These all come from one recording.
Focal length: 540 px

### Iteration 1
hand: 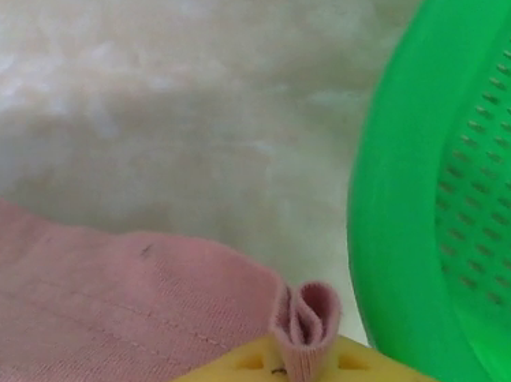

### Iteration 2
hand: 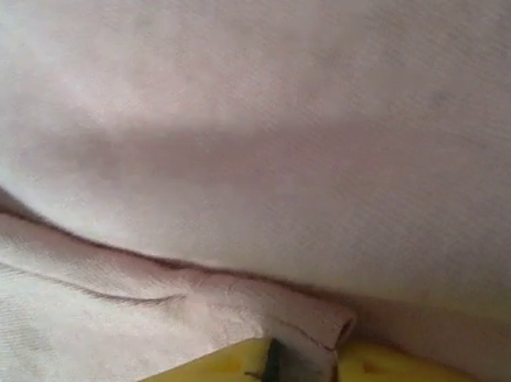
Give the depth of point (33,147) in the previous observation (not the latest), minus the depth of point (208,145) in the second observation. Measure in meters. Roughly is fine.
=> 0.10 m.
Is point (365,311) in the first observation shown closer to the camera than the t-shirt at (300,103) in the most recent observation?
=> No.
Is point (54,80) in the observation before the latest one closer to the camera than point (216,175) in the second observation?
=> No.
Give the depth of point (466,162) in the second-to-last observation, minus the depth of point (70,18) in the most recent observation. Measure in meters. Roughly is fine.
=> 0.12 m.
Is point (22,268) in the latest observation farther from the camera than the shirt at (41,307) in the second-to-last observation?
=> No.
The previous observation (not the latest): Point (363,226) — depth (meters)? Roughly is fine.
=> 0.09 m.
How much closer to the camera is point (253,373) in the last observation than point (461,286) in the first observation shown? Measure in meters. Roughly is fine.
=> 0.11 m.
